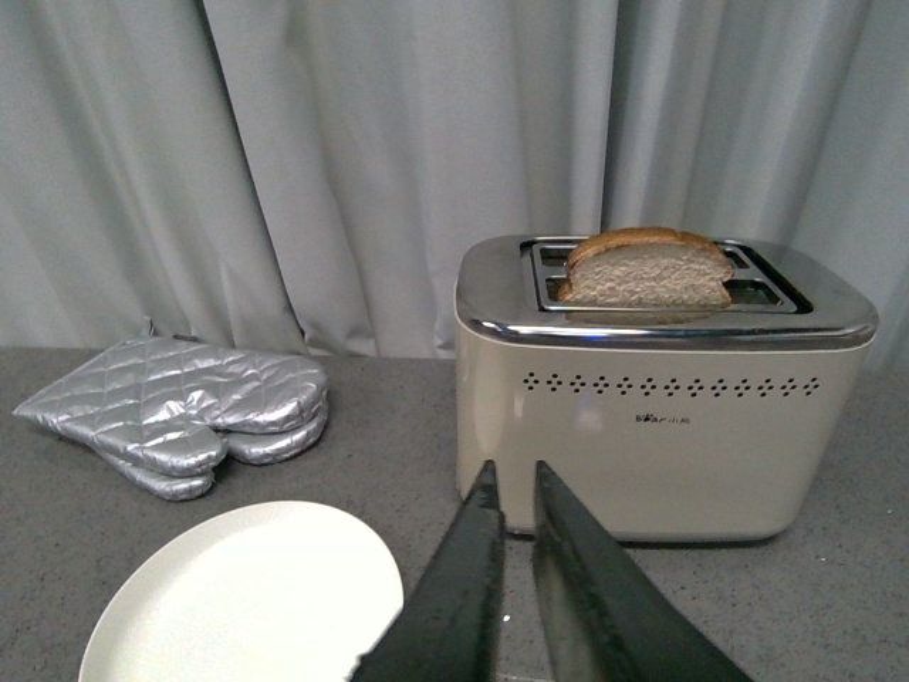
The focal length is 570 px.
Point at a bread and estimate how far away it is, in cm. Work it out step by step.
Position in the image: (649, 272)
Endpoints: (568, 266), (734, 270)
Span in pixels = sqrt((734 - 568)^2 + (270 - 266)^2) = 166 px
True span ≈ 9.5 cm
Distance from the camera = focal length * true span / span in pixels = 570 * 9.5 / 166 = 32.6 cm
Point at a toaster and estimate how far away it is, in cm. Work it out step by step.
Position in the image: (661, 412)
Endpoints: (456, 386), (848, 394)
Span in pixels = sqrt((848 - 456)^2 + (394 - 386)^2) = 392 px
True span ≈ 23.9 cm
Distance from the camera = focal length * true span / span in pixels = 570 * 23.9 / 392 = 34.8 cm
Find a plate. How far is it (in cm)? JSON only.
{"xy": [249, 598], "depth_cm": 37.8}
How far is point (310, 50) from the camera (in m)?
0.485
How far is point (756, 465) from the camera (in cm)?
36.1
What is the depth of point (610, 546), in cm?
7.7
